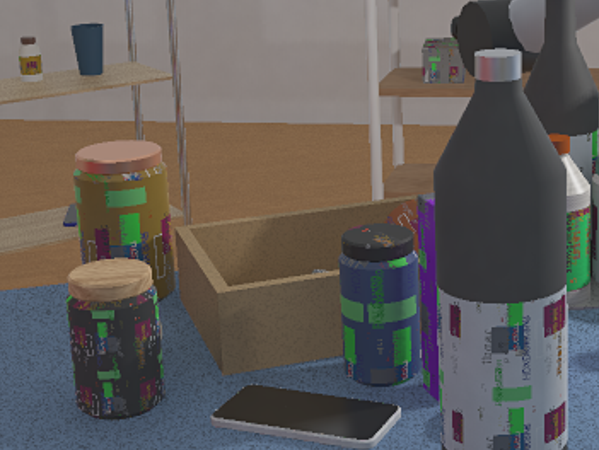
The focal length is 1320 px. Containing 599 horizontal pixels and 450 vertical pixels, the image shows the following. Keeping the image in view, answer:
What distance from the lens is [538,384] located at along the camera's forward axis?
0.866 meters

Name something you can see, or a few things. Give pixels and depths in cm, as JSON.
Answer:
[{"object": "jar", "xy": [125, 207], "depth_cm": 128.5}]

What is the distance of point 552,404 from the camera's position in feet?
2.878

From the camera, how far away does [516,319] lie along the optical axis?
848 millimetres

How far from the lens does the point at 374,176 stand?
253.6 cm

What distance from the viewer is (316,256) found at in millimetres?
1343

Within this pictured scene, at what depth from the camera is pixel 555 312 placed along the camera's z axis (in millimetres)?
860

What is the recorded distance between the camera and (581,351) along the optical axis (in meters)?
1.148

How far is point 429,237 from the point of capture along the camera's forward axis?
3.406 feet
